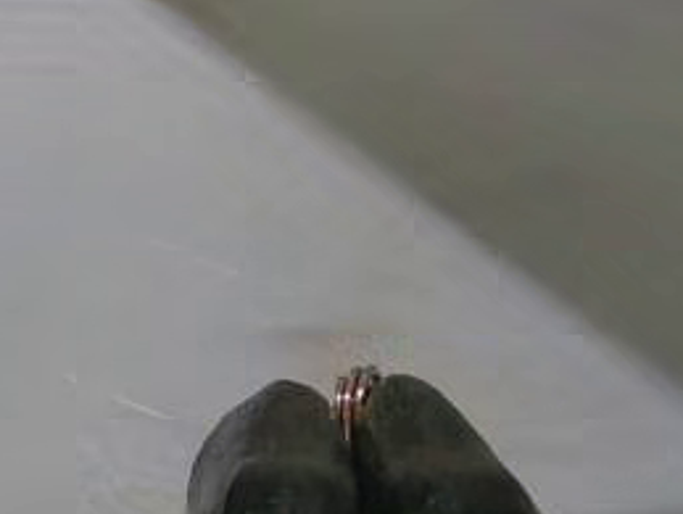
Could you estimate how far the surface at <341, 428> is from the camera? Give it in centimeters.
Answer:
Approximately 9.0 centimeters.
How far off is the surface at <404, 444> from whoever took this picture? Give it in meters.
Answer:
The depth is 0.081 meters.
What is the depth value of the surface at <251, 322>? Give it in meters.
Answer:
I'd say 0.388 meters.
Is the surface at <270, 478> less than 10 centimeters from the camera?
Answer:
yes
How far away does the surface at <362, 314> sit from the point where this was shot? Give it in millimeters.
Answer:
412 millimeters, roughly.
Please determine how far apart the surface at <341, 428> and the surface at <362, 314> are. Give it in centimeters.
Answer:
The distance is about 32.1 centimeters.
